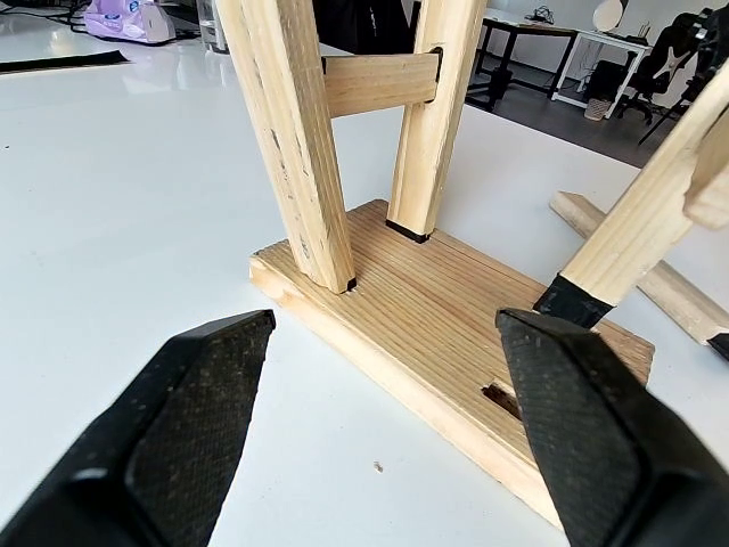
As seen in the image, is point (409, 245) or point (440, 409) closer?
point (440, 409)

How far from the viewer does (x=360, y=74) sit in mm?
176

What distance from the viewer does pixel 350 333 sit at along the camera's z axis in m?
0.20

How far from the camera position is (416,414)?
0.19 meters

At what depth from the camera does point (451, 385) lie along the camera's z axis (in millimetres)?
180

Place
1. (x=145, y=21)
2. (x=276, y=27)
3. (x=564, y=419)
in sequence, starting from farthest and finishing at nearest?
(x=145, y=21), (x=276, y=27), (x=564, y=419)

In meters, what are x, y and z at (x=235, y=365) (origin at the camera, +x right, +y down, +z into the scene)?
(-0.031, 0.016, 0.078)

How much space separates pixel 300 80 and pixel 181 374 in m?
0.13

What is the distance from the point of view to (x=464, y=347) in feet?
0.66

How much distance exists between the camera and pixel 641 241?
0.584ft

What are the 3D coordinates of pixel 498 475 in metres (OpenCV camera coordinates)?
(0.061, 0.089, 0.171)

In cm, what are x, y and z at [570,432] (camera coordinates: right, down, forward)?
(3.6, 2.5, 6.4)

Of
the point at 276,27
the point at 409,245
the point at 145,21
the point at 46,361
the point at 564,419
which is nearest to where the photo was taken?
the point at 564,419

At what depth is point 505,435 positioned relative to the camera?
16.3 centimetres

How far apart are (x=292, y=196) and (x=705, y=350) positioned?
1.083 feet

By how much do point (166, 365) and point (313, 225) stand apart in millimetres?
137

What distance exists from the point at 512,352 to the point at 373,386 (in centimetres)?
12.7

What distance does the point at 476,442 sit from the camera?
0.17 metres

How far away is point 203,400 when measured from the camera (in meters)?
0.07

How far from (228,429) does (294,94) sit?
13.4cm

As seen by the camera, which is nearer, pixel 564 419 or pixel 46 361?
pixel 564 419

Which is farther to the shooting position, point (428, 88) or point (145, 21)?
point (145, 21)

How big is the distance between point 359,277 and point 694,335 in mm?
272
